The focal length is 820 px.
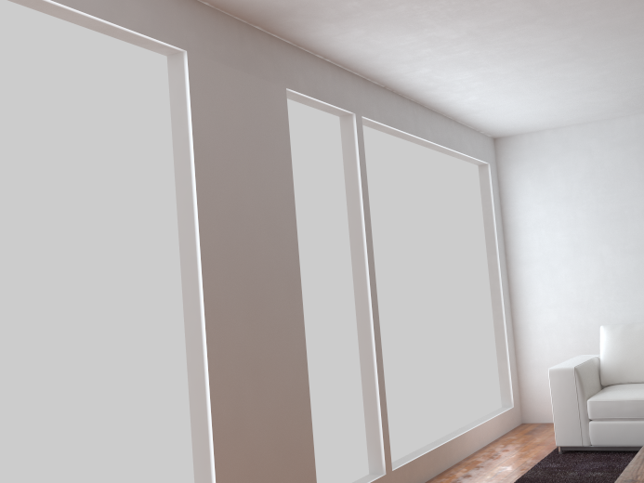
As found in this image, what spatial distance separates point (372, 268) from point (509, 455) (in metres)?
1.92

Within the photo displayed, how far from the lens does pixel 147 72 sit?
8.31 metres

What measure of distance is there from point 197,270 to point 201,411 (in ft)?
1.87

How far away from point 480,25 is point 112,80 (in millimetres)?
4963

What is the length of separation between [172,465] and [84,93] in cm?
368

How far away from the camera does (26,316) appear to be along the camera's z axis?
7739 millimetres

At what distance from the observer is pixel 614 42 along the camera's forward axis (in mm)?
4639

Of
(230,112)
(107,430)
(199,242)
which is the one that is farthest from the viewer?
(107,430)

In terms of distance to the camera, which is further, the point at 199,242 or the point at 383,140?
the point at 383,140

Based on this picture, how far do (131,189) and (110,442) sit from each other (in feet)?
8.12

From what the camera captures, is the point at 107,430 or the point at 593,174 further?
the point at 107,430

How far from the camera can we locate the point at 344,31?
4.12 metres

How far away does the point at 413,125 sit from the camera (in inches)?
221

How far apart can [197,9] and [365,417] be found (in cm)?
246

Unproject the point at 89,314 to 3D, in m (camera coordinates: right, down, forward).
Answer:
(-2.24, 0.70, 8.05)

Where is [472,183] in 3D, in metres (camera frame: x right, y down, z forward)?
(1.62, -0.62, 8.78)

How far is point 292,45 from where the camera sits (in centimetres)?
427

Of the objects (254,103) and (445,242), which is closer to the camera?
(254,103)

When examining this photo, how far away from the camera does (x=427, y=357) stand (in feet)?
28.2

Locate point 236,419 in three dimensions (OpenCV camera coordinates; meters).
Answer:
(-0.36, 0.75, 3.50)

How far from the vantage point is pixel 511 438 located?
6.38 metres

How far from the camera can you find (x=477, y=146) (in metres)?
6.83

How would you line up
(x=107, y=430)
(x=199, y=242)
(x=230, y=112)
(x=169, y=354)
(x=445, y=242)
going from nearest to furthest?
(x=199, y=242), (x=230, y=112), (x=107, y=430), (x=169, y=354), (x=445, y=242)
